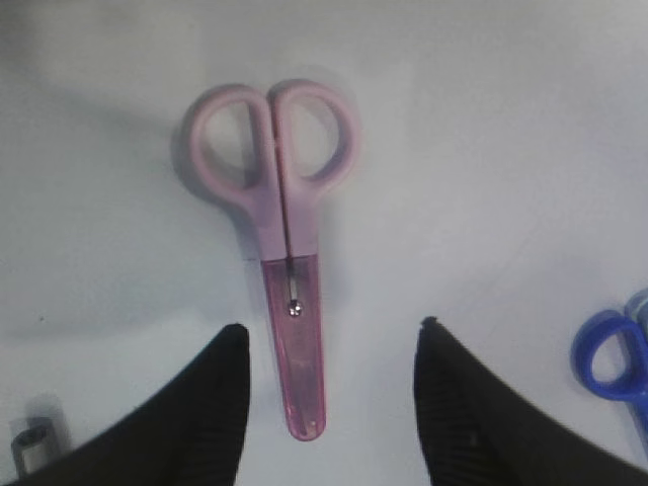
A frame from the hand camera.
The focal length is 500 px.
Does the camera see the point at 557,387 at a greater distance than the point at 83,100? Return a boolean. True
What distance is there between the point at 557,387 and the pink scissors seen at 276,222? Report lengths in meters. 0.13 m
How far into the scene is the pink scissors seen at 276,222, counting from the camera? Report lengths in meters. 0.16 m
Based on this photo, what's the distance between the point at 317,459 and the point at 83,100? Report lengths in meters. 0.14 m
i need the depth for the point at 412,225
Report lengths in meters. 0.17 m
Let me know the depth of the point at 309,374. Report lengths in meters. 0.17 m
